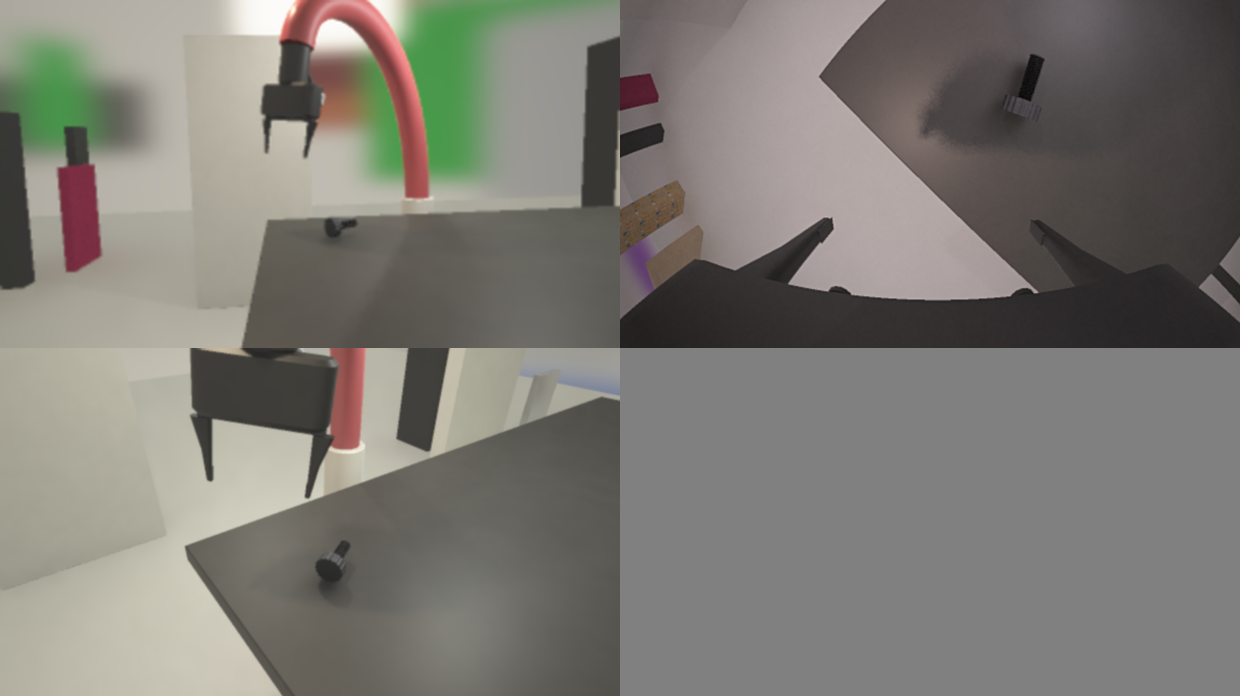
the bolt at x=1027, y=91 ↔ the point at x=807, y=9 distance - 1.158 m
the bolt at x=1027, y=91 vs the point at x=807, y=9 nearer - The bolt at x=1027, y=91
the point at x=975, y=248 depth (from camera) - 1.140 m
